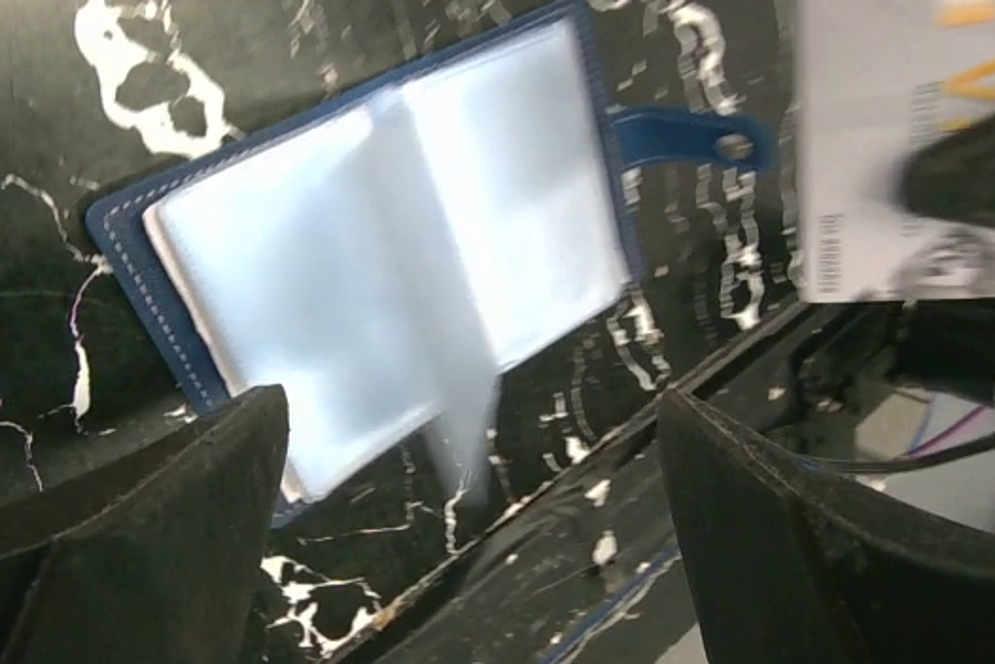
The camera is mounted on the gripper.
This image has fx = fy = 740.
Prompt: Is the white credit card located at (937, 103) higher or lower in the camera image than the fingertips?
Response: The white credit card located at (937, 103) is higher in the camera image.

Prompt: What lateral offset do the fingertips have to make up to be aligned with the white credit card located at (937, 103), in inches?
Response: Close to 3.5 in to the right.

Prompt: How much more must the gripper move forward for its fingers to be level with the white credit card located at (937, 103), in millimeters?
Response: Looks like 39 mm.

